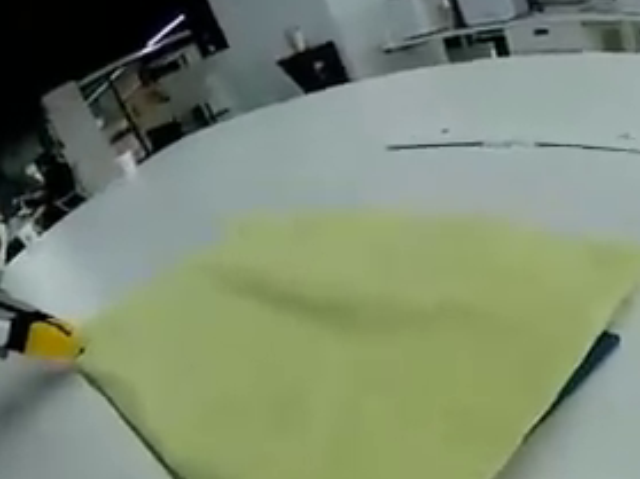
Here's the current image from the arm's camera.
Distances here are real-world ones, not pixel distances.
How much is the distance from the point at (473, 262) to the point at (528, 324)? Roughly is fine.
6 cm
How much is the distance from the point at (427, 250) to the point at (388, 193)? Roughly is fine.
14 cm
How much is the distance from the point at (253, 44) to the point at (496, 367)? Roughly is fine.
344 cm
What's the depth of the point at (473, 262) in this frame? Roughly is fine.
25 cm
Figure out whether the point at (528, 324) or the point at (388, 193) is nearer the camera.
the point at (528, 324)
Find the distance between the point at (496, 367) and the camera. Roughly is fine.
17 cm
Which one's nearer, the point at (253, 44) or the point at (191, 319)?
the point at (191, 319)
